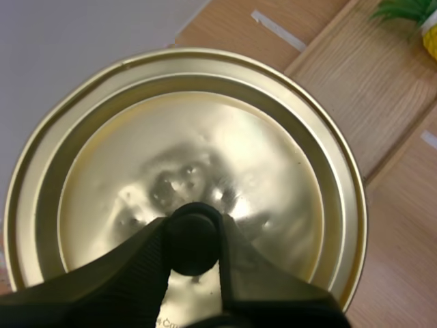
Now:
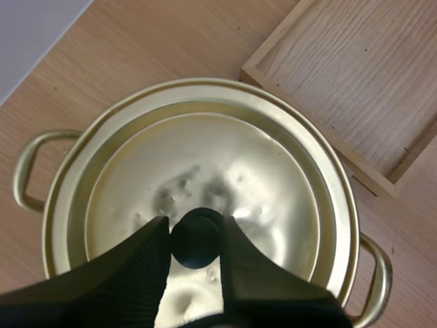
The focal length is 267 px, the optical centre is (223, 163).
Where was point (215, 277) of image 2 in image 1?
hidden
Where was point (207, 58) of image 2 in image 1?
hidden
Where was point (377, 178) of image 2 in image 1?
hidden
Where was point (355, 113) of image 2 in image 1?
hidden
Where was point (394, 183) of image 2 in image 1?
hidden
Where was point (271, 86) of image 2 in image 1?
hidden
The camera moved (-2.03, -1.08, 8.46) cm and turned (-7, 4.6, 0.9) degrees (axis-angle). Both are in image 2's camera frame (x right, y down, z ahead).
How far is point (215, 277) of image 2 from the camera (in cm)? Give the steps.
In image 1: hidden, so can't triangulate
Estimated depth ≈ 13.6 cm
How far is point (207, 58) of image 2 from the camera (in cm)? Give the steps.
In image 1: hidden, so can't triangulate
Estimated depth ≈ 23.6 cm
